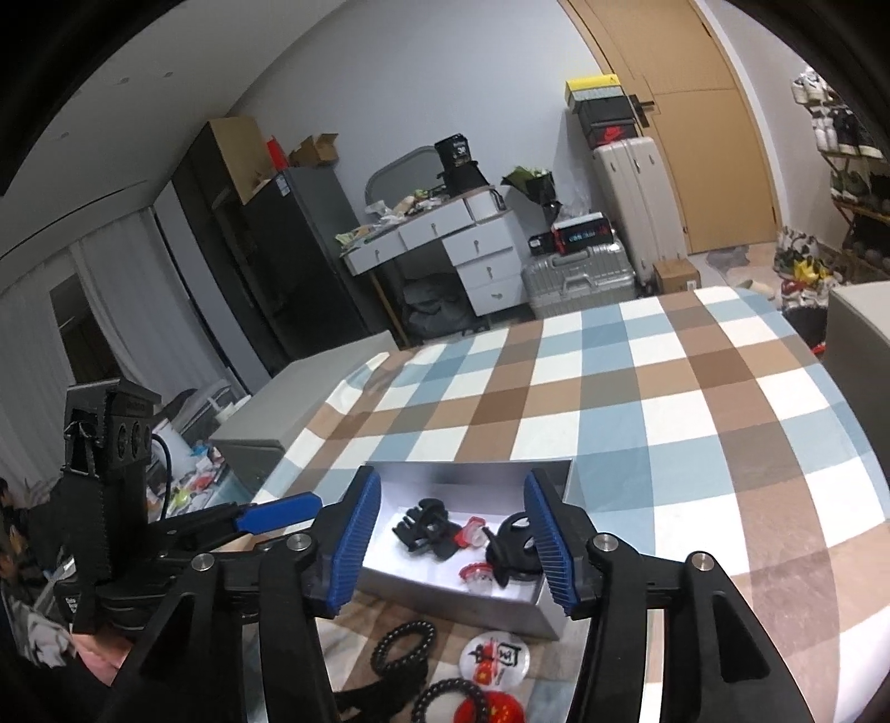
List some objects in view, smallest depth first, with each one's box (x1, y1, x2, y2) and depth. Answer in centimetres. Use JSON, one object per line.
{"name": "round white badge", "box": [459, 631, 530, 691], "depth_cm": 15.2}
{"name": "black coiled hair tie", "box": [370, 620, 437, 677], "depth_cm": 16.2}
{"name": "gray open box", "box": [358, 460, 578, 640], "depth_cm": 24.0}
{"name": "small cardboard box", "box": [654, 259, 701, 295], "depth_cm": 111.2}
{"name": "black shoe box", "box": [585, 122, 639, 150], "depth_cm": 117.5}
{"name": "silver suitcase", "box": [522, 240, 636, 319], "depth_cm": 126.2}
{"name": "small cardboard box", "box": [289, 133, 339, 168], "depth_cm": 177.2}

